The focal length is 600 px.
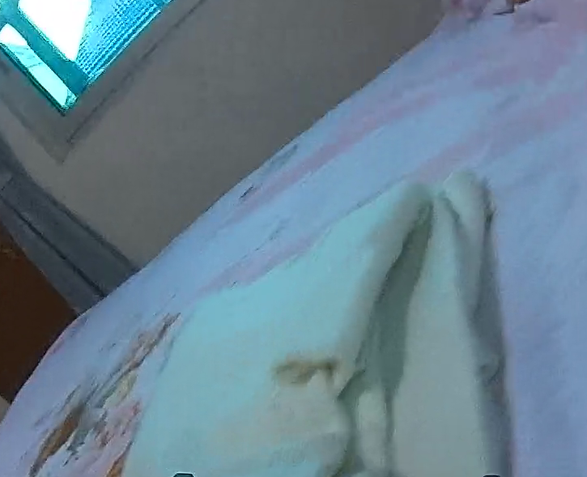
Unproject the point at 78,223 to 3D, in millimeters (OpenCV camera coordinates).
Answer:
(-743, -72, 2007)

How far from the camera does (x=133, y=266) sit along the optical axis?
2.042 m

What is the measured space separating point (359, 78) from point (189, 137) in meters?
0.548

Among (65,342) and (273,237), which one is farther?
(65,342)

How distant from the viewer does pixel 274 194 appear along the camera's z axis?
0.757 metres

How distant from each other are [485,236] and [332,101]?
147.1cm

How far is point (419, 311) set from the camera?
20.8cm

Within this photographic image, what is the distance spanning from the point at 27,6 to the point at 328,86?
3.572 feet

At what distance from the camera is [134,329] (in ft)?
2.530

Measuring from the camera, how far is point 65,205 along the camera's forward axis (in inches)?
79.36

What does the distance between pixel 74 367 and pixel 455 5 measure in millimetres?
831

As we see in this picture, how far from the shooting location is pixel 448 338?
0.625 feet

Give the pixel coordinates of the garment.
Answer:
(322, 364)

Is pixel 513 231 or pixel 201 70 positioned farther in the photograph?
pixel 201 70

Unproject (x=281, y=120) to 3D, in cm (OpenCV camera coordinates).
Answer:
(-3.8, -34.8, 175.2)

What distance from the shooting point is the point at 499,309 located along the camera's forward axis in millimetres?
225

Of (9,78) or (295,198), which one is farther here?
(9,78)

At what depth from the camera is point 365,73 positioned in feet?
5.407
